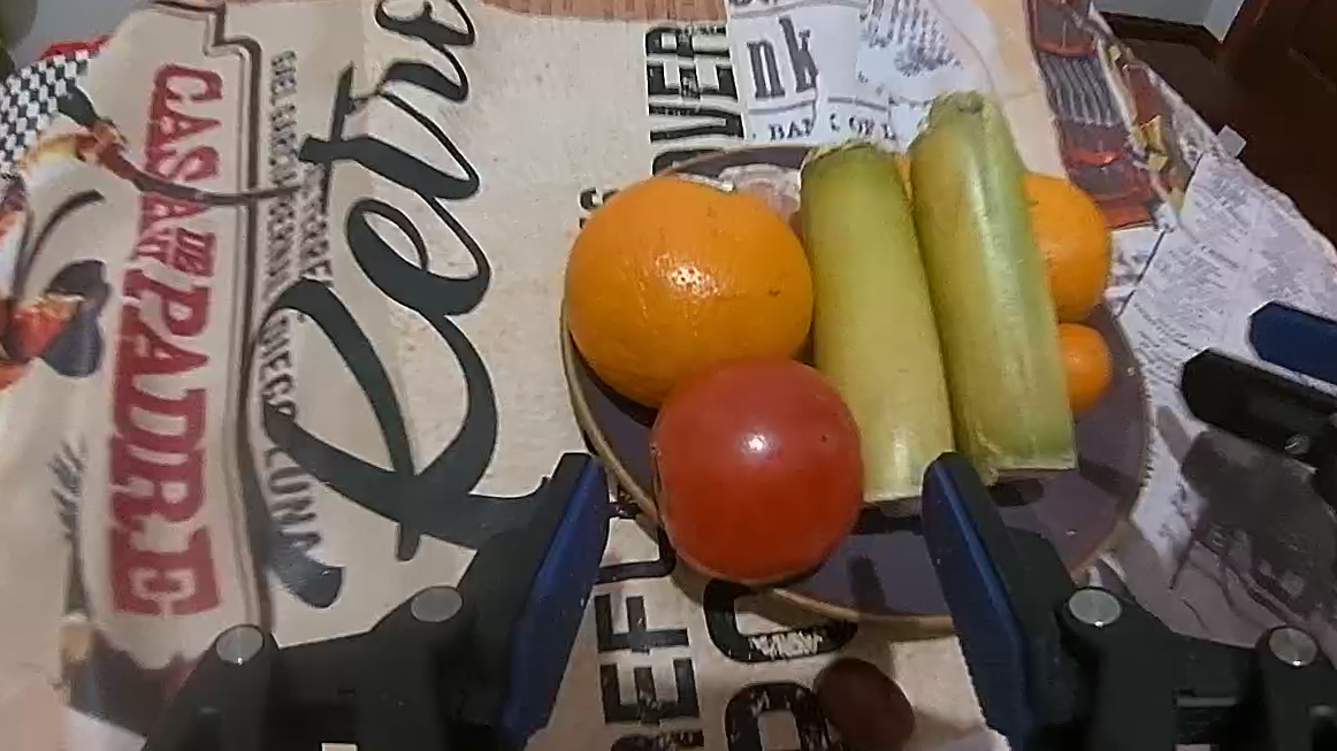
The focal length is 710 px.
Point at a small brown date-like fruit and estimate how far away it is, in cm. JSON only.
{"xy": [866, 710], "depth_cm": 14.8}
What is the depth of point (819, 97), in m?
0.32
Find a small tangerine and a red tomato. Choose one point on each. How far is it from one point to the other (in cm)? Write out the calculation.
Small tangerine: pixel (1087, 365), depth ≈ 20.6 cm
Red tomato: pixel (757, 468), depth ≈ 13.2 cm
Difference in the image plane ≈ 10.3 cm
Depth difference = 20.6 - 13.2 = 7.4 cm
Straight-line distance = √(difference in the image plane² + depth difference²) = √(10.3² + 7.4²) = 12.7 cm
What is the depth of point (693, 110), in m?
0.31
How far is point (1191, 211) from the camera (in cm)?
31.5
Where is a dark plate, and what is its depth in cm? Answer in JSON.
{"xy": [1108, 468], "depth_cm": 20.0}
